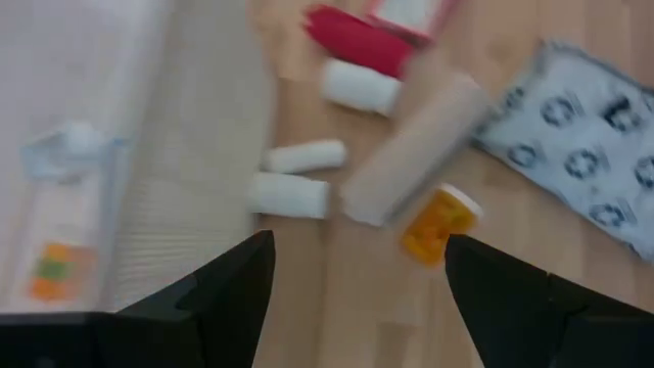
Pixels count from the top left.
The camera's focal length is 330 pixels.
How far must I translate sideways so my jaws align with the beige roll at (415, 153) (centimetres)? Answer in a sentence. With respect to the gripper tips, the lateral displacement of the beige roll at (415, 153) is 6.5 centimetres to the right.
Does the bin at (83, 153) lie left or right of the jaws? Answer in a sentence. To line up with the bin at (83, 153), the gripper must shift left.
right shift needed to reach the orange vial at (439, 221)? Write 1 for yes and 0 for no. 1
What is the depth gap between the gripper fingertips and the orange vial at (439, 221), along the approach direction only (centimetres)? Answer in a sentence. The approach depth from the fingertips to the orange vial at (439, 221) is about 17.6 centimetres.
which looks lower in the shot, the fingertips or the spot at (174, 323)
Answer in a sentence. The spot at (174, 323) is lower in the shot.
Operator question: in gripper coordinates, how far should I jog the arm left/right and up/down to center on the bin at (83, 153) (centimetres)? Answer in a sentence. The in-plane displacement from the gripper axis to the bin at (83, 153) amounts to 26.1 centimetres to the left and 2.6 centimetres down.
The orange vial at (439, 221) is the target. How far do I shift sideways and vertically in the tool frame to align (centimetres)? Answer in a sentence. The in-plane displacement from the gripper axis to the orange vial at (439, 221) amounts to 8.9 centimetres to the right and 7.6 centimetres down.
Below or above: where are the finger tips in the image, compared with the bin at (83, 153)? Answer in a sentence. The finger tips appear below the bin at (83, 153) in the image.
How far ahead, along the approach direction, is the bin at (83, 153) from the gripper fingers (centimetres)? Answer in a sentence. Along where the gripper points, the separation between its tips and the bin at (83, 153) is 22.7 centimetres.
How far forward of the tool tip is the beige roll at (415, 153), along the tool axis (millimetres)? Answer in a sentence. The approach-axis offset between the TCP and the beige roll at (415, 153) is 189 millimetres.
